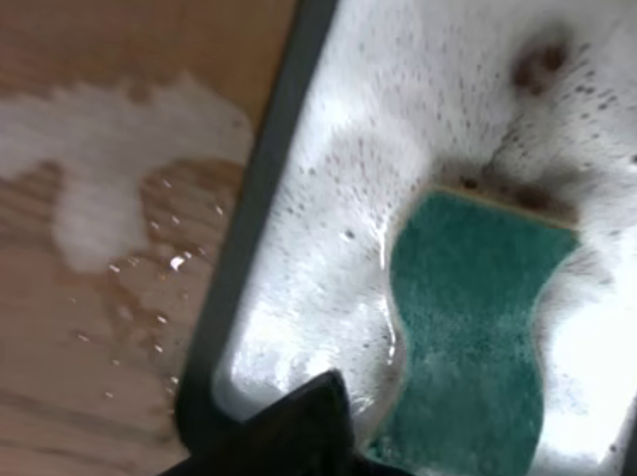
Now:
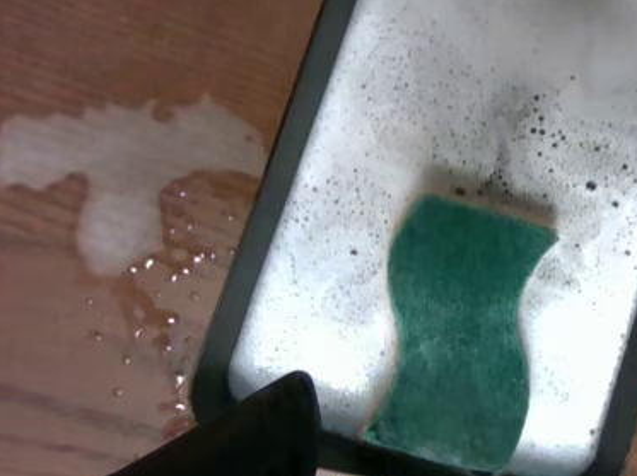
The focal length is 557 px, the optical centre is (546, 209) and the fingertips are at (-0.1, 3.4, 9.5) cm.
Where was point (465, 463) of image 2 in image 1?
out of view
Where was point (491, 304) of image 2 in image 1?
[503, 314]
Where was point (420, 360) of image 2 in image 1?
[426, 373]
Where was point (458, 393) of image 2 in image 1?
[466, 411]
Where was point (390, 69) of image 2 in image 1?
[393, 21]
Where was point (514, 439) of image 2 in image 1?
[527, 459]
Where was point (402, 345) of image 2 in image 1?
[407, 354]
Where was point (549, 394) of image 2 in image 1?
[565, 405]
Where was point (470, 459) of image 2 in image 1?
out of view
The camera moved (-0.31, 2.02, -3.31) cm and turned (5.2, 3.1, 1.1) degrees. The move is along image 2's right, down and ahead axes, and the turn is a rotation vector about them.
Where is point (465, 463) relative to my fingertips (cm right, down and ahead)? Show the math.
Same point in image 1: out of view, so can't triangulate
Estimated depth ~ 24.8 cm
Right of the camera = (x - centre x) * depth / focal length = (465 - 546) * 24.8 / 557 = -3.6 cm
Down from the camera = (y - centre y) * depth / focal length = (463 - 209) * 24.8 / 557 = 11.3 cm
Offset = (right, down, depth) - fingertips = (-3.6, 11.3, 24.8) - (-0.1, 3.4, 9.5) = (-3.5, 7.9, 15.3) cm
Between the fingers? no
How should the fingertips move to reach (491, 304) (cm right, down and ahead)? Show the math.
Same point in image 1: (503, 314)
Lens distortion: small
Without the rotation = (503, 314) rotated by (-5.2, -3.1, -1.1) degrees = (474, 369)
Parallax in y = 369 - 304 = 65 px
Pixels from centre = 369 - 209 = 160 px
Depth = (focal length * move down - pixels from centre * move ahead) / parallax = (557 * 2.02 - 160 * (-3.31)) / 65 = (1125.14 - (-529.6)) / 65 = 1654.74 / 65 = 25.5 cm
Right of the camera = (x - centre x) * depth / focal length = (491 - 546) * 25.5 / 557 = -2.5 cm
Down from the camera = (y - centre y) * depth / focal length = (304 - 209) * 25.5 / 557 = 4.3 cm
Offset = (right, down, depth) - fingertips = (-2.5, 4.3, 25.5) - (-0.1, 3.4, 9.5) = (-2.4, 0.9, 16.0) cm
Between the fingers? no
